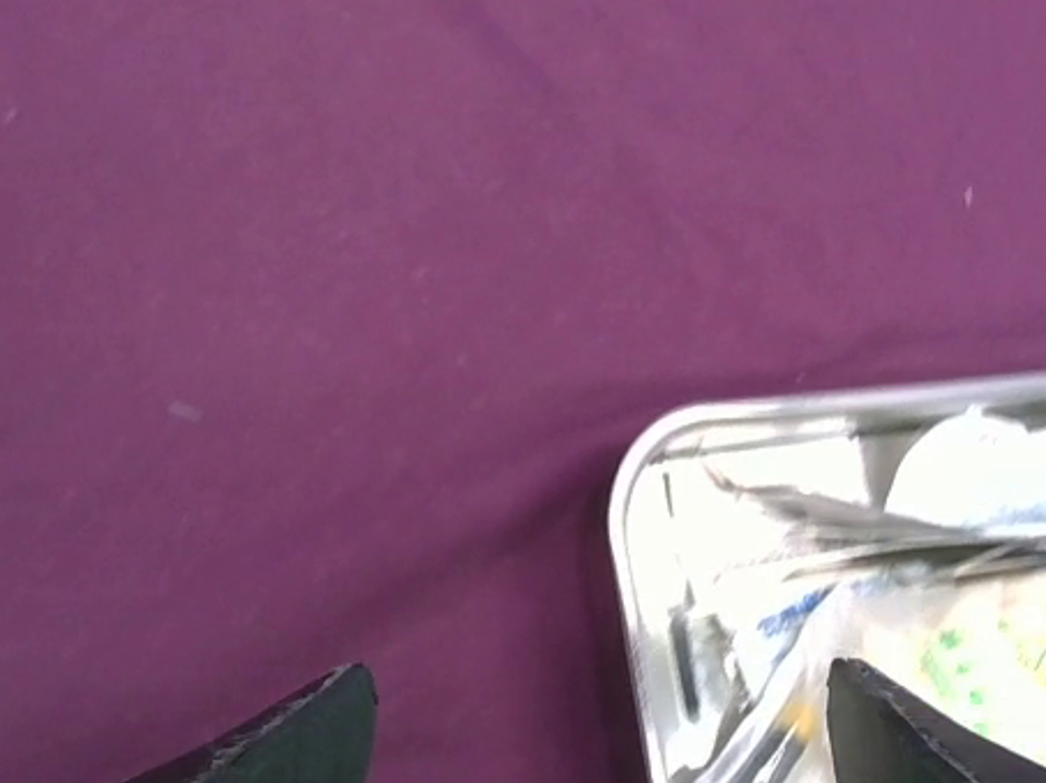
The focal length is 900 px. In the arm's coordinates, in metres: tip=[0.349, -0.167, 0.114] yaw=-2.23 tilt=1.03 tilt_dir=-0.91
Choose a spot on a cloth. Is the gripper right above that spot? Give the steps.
Cloth: pixel (243, 310)
Spot straight below the gripper: (473, 665)
Error right in the image ≈ -0.061 m
Error up in the image ≈ 0.088 m
Image right, in the arm's axes = (cos(yaw), sin(yaw)) = (cos(-2.23), sin(-2.23)) = (-0.612, -0.790)
Image up, in the arm's axes = (-sin(yaw), cos(yaw)) = (0.790, -0.612)
Move = error right × image right + error up × image up = -0.061 × (-0.612, -0.790) + 0.088 × (0.790, -0.612) = (0.107, -0.006) m
New position = tip + move = (0.349, -0.167) + (0.107, -0.006) = (0.456, -0.173) m
Distance to move = √(0.107² + (-0.006)²) = 0.107 m
Lined up (within 0.02 m)? 0.107 ≥ 0.02, so no
